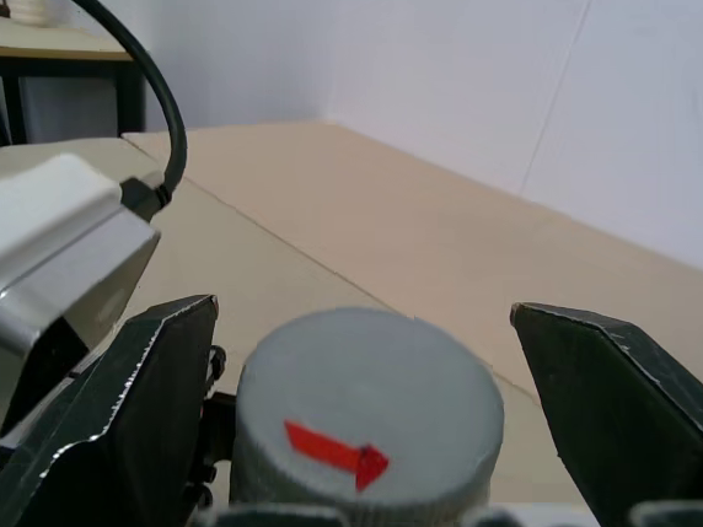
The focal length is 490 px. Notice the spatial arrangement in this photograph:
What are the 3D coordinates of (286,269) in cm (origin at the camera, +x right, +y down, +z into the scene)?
(-5.5, 0.5, 41.0)

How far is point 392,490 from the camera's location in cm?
7.2

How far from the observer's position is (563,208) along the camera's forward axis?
0.675m

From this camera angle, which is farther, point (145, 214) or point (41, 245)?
point (145, 214)

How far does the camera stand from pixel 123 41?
0.559 feet

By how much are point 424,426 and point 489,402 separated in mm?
14

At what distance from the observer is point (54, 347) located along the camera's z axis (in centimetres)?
8.6

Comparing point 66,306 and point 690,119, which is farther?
point 690,119

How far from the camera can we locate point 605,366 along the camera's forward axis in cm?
7.3

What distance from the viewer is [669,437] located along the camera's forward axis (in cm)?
6.3

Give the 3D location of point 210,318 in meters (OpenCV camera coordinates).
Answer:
(-0.030, 0.012, 0.103)

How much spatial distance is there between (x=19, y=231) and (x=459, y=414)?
0.084 m

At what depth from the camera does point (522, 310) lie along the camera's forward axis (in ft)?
0.327

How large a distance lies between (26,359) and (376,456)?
6.1cm

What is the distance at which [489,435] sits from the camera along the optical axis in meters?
0.081

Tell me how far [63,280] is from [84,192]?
0.071ft

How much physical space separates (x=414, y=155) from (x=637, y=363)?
761mm

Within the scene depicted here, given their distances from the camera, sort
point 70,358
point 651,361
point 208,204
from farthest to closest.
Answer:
point 208,204, point 70,358, point 651,361

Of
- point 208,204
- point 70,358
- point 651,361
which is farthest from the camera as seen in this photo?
point 208,204

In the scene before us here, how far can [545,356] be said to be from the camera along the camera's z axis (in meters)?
0.091

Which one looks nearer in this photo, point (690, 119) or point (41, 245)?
point (41, 245)

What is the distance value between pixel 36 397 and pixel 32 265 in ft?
0.103

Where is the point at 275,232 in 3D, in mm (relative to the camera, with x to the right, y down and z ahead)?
(-73, -30, 465)
